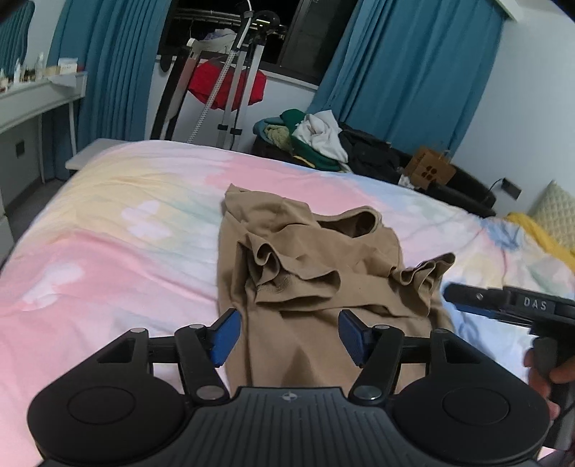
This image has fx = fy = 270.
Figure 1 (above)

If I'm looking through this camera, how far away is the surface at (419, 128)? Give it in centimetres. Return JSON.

{"value_cm": 167.5}

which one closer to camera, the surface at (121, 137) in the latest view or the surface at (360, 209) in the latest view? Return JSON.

{"value": "surface at (360, 209) in the latest view"}

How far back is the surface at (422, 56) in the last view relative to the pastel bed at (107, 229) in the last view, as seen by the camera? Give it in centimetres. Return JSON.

{"value_cm": 103.9}

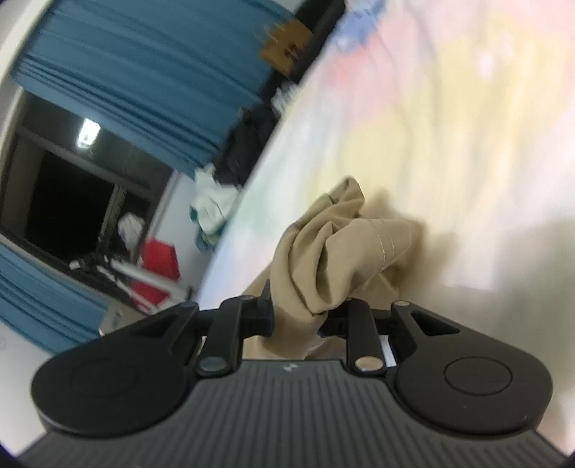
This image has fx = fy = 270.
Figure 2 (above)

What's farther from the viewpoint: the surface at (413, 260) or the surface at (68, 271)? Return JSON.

{"value": "surface at (68, 271)"}

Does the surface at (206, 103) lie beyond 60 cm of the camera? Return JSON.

{"value": true}

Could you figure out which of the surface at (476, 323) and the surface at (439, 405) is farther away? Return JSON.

{"value": "surface at (476, 323)"}

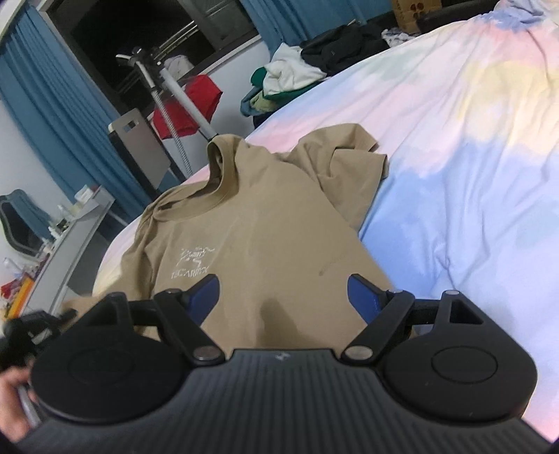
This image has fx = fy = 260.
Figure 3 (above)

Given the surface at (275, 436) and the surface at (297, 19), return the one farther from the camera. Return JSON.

{"value": "surface at (297, 19)"}

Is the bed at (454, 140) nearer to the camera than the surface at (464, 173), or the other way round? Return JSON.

{"value": "surface at (464, 173)"}

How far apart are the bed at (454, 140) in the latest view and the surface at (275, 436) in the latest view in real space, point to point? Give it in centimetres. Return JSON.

{"value_cm": 31.6}

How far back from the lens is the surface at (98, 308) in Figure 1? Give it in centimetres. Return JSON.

{"value_cm": 19.4}

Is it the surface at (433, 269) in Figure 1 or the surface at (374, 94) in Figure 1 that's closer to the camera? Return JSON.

{"value": "surface at (433, 269) in Figure 1"}

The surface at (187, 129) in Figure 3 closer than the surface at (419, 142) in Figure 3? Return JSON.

{"value": false}

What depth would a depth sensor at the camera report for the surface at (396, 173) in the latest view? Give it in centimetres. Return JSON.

{"value_cm": 25.8}

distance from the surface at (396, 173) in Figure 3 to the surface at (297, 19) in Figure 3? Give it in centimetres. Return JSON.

{"value_cm": 143.7}

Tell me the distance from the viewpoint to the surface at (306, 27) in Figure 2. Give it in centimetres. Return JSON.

{"value_cm": 115.0}

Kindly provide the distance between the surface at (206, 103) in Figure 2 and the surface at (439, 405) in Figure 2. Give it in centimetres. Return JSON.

{"value_cm": 162.8}

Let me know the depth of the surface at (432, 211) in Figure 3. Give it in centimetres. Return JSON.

{"value_cm": 20.4}

